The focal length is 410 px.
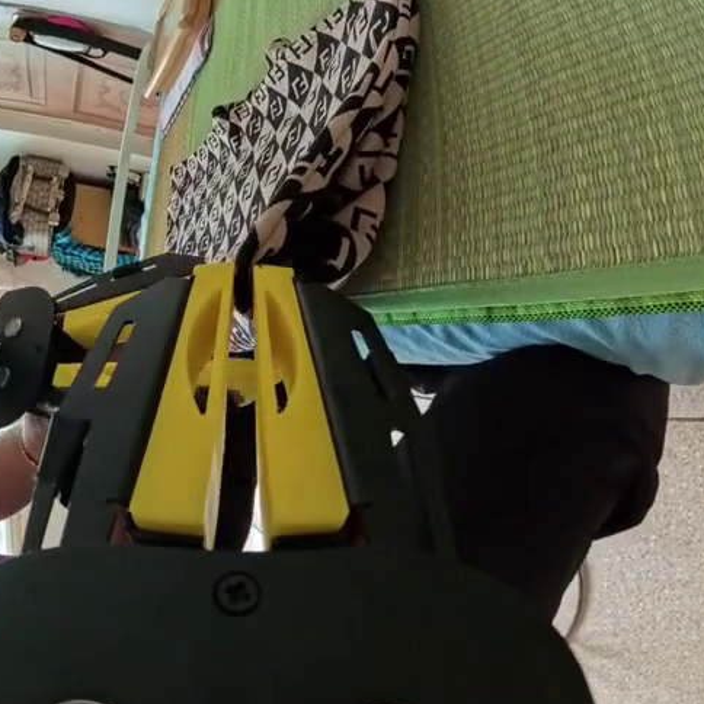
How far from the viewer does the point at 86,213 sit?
2.241 metres

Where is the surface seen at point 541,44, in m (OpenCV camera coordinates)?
(0.137, -0.185, 0.209)

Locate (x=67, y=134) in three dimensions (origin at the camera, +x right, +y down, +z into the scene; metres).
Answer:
(-1.631, -1.260, 1.780)

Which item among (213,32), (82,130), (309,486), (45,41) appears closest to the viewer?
(309,486)

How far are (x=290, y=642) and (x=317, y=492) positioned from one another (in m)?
0.028

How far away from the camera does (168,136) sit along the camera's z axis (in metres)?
0.976

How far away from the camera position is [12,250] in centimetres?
213.3

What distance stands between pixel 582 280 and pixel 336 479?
0.189m

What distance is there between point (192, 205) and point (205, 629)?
0.715 meters

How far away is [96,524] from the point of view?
5.5 cm

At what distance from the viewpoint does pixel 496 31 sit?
234mm

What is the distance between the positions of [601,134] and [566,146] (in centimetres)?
2.3

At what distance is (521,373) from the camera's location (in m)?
0.258

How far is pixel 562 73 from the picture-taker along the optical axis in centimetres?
20.3

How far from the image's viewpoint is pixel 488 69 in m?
0.244

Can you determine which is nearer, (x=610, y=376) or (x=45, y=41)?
(x=610, y=376)

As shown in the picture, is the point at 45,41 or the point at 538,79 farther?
the point at 45,41

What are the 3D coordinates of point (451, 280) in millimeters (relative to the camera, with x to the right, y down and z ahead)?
(67, -46, 273)

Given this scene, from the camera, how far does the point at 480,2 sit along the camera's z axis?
23.9cm

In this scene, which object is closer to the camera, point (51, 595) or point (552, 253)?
point (51, 595)

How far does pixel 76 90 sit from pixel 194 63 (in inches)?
53.07

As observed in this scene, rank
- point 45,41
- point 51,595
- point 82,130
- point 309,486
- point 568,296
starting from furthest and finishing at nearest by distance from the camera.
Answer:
point 82,130 > point 45,41 > point 568,296 > point 309,486 > point 51,595

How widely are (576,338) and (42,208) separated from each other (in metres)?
2.780
